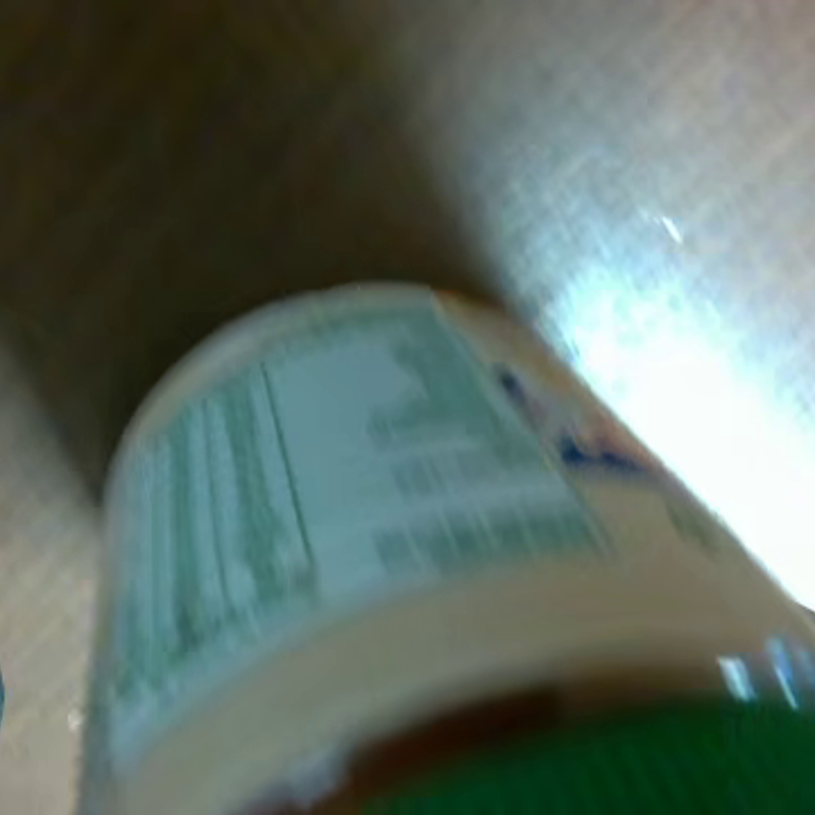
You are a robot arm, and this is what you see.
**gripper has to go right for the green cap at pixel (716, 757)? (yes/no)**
yes

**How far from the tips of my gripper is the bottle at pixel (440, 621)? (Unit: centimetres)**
4.7

